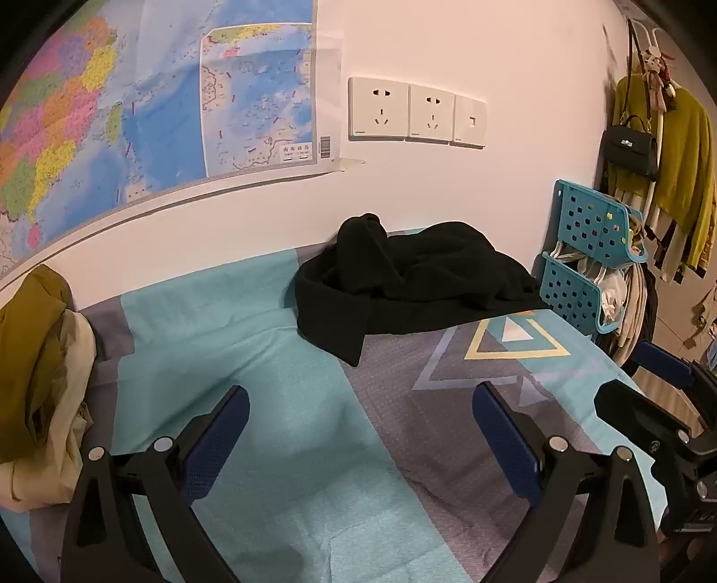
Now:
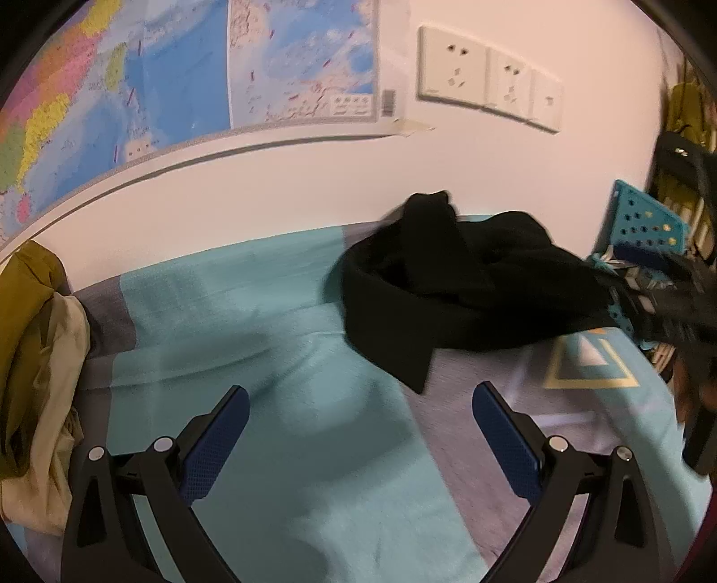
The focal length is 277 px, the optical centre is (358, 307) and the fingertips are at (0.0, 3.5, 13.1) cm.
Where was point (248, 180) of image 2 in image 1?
[222, 216]
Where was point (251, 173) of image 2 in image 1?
[224, 211]
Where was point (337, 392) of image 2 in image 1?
[291, 369]
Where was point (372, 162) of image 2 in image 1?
[316, 196]
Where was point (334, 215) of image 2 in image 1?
[288, 240]
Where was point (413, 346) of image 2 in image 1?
[349, 332]
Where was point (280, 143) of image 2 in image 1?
[244, 186]
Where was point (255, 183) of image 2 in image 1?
[227, 218]
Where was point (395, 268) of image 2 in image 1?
[334, 276]
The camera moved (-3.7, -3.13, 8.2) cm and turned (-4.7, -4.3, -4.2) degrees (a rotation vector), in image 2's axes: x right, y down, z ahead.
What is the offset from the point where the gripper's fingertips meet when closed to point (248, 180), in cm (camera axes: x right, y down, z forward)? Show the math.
Same point in image 1: (222, 216)
Lens distortion: too large to triangulate
Depth ≈ 26.8 cm
Right of the camera ≈ -12.4 cm
Down from the camera ≈ -14.2 cm
From the fingertips = (right, down, depth) − fingertips = (-12.4, -14.2, 26.8) − (0.0, 3.5, 13.1) = (-12.4, -17.7, 13.7) cm
Would closing now pinch that exact spot? no
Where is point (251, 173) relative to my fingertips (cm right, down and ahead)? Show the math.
Same point in image 1: (224, 211)
Lens distortion: too large to triangulate
Depth ≈ 26.4 cm
Right of the camera ≈ -11.9 cm
Down from the camera ≈ -14.8 cm
From the fingertips = (right, down, depth) − fingertips = (-11.9, -14.8, 26.4) − (0.0, 3.5, 13.1) = (-11.9, -18.3, 13.3) cm
Would closing now pinch that exact spot? no
